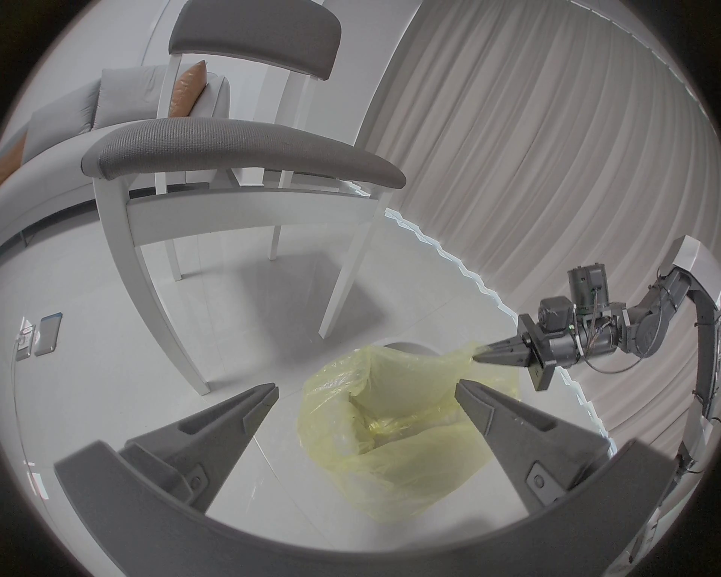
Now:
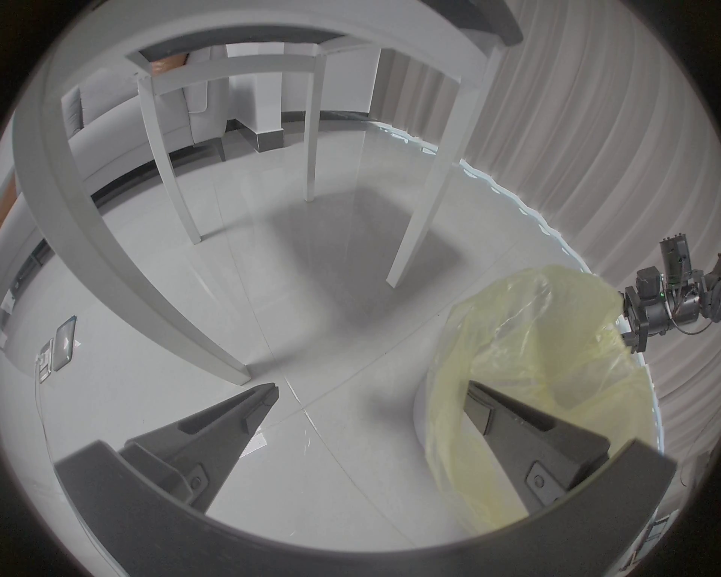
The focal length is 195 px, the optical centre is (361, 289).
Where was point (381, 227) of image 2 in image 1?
[324, 288]
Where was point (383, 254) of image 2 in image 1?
[321, 311]
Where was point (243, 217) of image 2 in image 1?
[217, 265]
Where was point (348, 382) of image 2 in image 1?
[278, 402]
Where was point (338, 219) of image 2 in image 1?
[292, 278]
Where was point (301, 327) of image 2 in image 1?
[250, 359]
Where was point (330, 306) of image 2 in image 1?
[273, 347]
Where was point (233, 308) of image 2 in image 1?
[201, 338]
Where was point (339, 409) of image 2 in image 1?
[269, 420]
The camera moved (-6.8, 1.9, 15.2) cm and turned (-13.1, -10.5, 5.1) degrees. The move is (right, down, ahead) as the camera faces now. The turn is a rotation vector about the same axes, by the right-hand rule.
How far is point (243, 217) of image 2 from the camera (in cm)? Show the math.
In image 1: (217, 265)
Lens distortion: too large to triangulate
Depth by eye: about 46.8 cm
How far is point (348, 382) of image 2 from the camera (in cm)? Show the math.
In image 1: (278, 402)
Lens distortion: too large to triangulate
Depth by eye: about 28.8 cm
